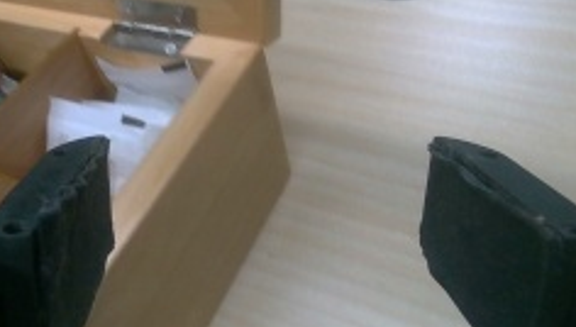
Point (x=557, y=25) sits 11 inches from the camera.
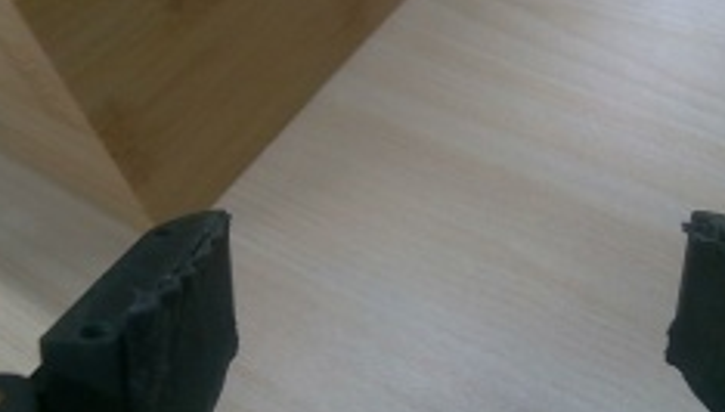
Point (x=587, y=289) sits 6 inches from the camera.
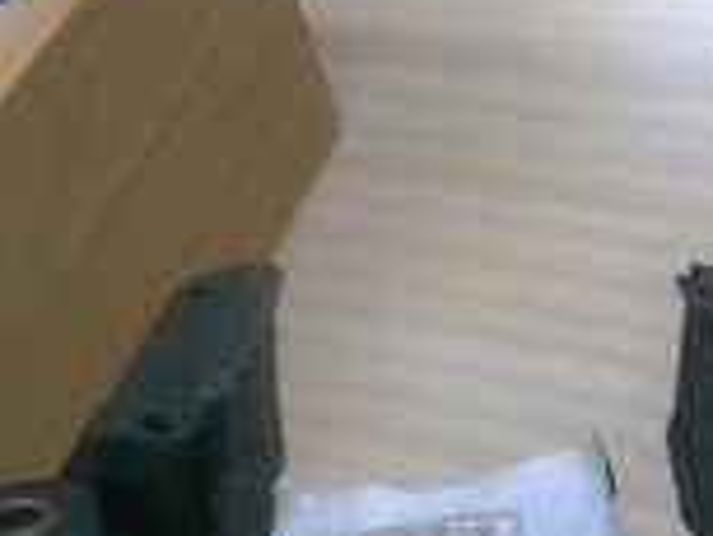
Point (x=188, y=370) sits 3 inches from the camera.
